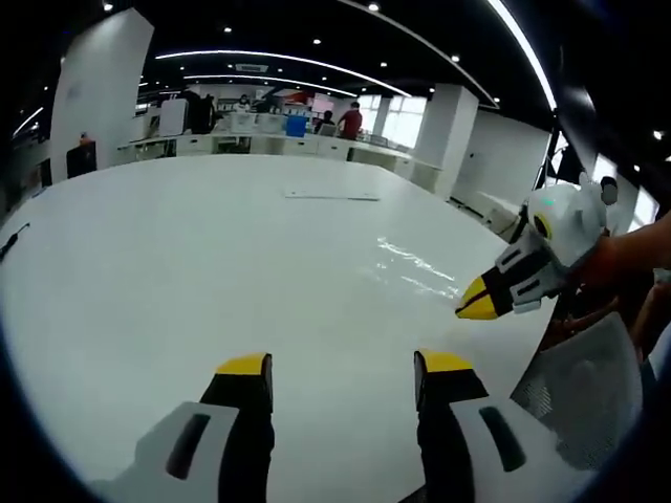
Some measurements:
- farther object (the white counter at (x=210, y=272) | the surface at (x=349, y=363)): The white counter at (x=210, y=272).
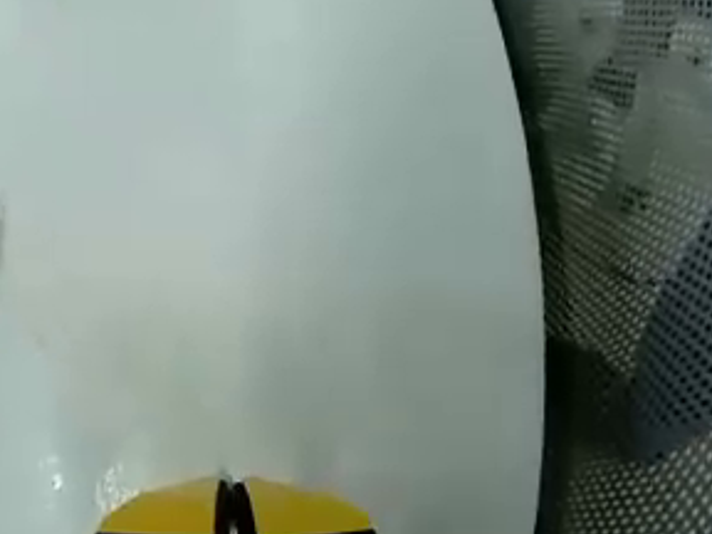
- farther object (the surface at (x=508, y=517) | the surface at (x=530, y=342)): The surface at (x=530, y=342).
